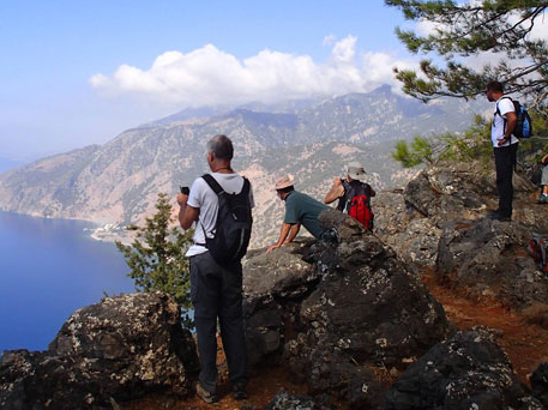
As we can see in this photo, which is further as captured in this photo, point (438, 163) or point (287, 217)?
point (438, 163)

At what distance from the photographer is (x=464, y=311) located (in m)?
8.05

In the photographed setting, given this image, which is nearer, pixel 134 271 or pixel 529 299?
pixel 529 299

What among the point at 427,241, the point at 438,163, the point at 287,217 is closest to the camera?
the point at 287,217

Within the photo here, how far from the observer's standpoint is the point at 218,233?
4879 millimetres

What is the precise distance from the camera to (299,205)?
7121mm

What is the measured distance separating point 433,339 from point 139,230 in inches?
1004

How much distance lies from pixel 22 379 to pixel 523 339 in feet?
20.2

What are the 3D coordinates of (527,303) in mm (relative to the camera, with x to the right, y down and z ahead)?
(3820, 1487, 7820)

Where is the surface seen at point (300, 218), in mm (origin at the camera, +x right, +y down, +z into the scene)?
(368, 191, 7136)

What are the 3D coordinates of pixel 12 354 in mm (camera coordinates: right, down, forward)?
(-2046, 1165, 3791)

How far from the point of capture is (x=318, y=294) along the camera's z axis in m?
5.94

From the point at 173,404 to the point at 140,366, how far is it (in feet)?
1.72

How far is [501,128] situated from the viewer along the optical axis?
29.0 ft

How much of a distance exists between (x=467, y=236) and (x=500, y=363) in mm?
5775

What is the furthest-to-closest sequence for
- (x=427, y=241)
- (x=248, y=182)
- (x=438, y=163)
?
(x=438, y=163), (x=427, y=241), (x=248, y=182)

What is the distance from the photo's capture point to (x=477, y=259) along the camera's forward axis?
881 cm

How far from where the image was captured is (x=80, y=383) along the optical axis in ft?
12.1

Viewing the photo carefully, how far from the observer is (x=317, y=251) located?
653 cm

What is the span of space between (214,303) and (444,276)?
5.77 meters

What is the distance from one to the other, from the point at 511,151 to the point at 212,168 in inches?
250

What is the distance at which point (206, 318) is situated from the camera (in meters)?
5.05

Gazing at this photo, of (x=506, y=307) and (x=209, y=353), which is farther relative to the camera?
(x=506, y=307)
